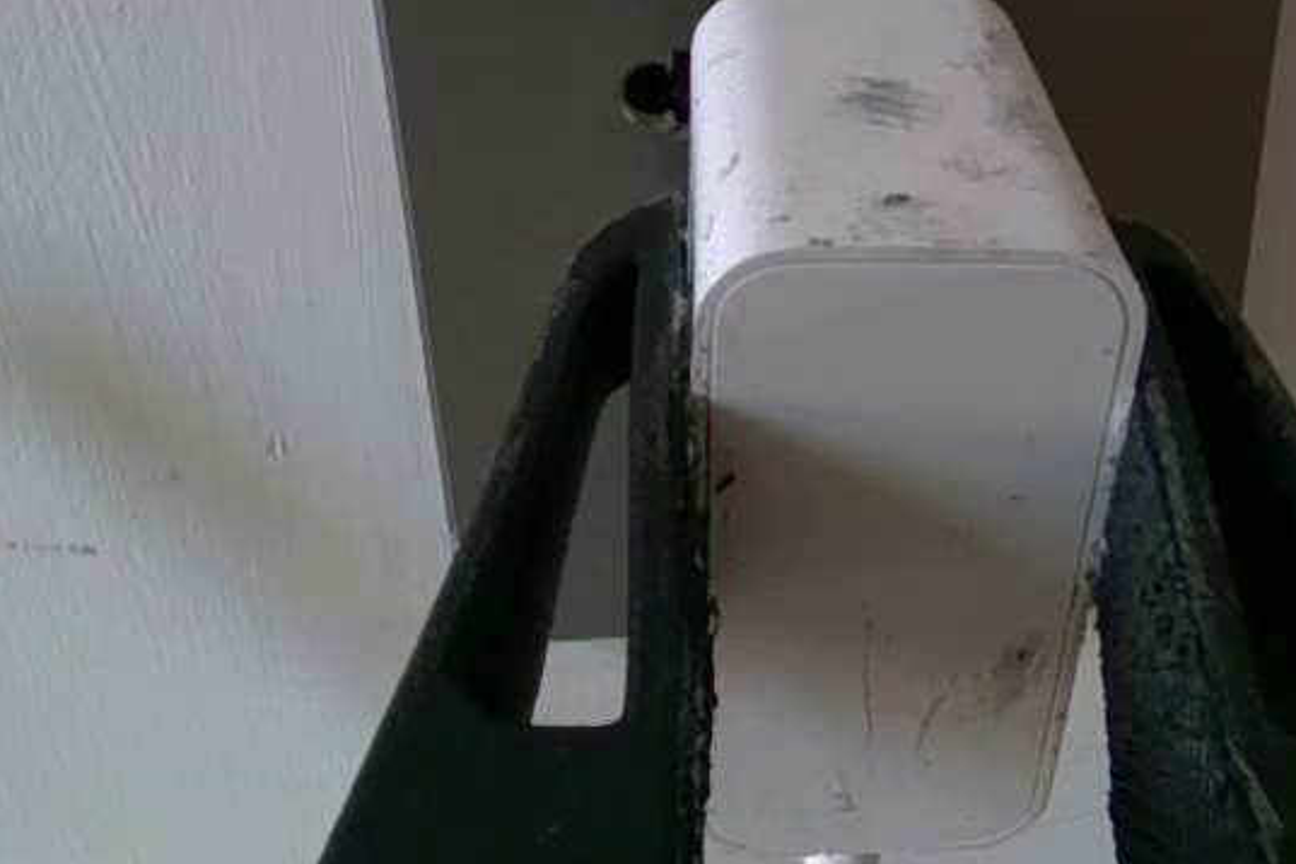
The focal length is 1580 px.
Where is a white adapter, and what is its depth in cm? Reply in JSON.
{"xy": [911, 278], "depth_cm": 9.9}
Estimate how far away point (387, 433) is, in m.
0.180
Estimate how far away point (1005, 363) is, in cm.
10.2
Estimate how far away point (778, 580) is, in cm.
11.1
